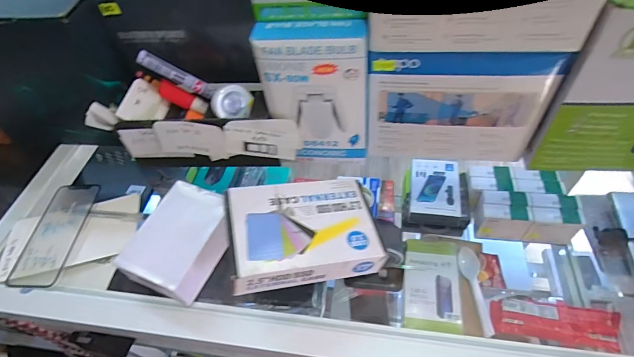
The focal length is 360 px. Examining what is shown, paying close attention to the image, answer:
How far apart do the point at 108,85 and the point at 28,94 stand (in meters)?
0.133

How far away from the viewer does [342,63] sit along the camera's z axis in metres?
0.345

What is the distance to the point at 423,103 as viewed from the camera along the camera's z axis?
15.38 inches

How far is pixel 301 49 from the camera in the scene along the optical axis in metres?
0.341

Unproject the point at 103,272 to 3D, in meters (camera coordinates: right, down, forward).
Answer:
(-0.250, 0.110, 0.421)

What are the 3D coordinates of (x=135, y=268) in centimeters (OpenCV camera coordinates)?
(-18.8, 9.3, 37.2)

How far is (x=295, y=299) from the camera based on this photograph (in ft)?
2.050

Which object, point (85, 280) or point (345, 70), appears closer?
point (345, 70)

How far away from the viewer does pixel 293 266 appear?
0.333 meters

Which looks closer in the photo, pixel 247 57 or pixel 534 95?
pixel 534 95

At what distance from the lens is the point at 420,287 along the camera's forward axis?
0.605 m

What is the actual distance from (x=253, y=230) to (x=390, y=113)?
0.661 ft

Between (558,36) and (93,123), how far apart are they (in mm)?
509

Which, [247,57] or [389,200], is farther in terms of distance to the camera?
[389,200]

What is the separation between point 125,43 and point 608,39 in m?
0.503

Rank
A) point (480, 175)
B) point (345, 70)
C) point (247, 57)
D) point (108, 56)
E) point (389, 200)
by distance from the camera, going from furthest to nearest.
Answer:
point (389, 200) → point (480, 175) → point (247, 57) → point (108, 56) → point (345, 70)

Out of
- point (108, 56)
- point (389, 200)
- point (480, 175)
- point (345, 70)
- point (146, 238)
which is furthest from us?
point (389, 200)

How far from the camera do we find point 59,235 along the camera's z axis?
44.4 centimetres

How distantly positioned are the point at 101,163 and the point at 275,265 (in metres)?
0.431

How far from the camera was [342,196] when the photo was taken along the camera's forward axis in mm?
391

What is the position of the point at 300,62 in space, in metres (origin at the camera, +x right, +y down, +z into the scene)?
(-0.016, -0.113, 0.350)

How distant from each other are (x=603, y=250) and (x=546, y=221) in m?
0.116

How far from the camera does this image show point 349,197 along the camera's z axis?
0.392 meters
